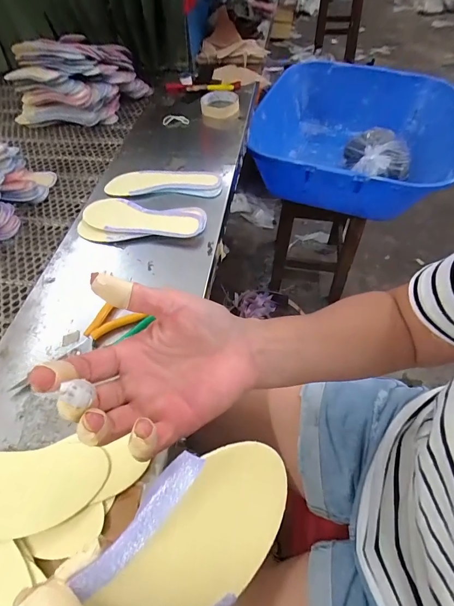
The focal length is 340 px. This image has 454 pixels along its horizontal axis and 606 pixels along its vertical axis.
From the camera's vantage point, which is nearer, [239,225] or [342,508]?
[342,508]

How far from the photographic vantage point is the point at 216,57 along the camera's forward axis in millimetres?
809

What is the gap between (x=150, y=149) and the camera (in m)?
0.638

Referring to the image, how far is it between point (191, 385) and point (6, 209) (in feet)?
1.702

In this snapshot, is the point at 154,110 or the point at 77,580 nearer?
the point at 77,580

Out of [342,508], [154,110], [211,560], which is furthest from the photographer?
[154,110]

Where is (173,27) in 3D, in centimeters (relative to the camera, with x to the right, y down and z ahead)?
(-11.6, -59.9, 74.0)

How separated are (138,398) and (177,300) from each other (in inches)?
2.59

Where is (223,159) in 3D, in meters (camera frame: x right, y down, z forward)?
(-0.005, -0.260, 0.617)

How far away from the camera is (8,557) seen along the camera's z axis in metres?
0.278

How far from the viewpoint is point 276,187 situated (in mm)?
874

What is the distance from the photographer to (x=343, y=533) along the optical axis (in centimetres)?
46.0

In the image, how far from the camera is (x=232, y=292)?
135.4 cm

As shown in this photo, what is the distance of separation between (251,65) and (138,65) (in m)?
0.275

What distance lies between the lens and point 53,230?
557 mm

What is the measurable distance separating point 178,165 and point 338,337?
1.526 feet

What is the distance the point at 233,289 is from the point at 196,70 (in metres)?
0.741

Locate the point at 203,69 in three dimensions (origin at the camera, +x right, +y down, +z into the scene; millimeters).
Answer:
(-58, -574, 836)

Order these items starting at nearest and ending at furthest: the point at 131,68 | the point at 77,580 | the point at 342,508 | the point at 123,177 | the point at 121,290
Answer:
the point at 77,580, the point at 121,290, the point at 342,508, the point at 123,177, the point at 131,68

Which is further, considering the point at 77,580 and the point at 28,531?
the point at 28,531

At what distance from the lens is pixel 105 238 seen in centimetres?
49.9

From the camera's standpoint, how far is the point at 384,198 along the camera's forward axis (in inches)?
31.71

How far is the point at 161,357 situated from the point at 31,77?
29.46 inches
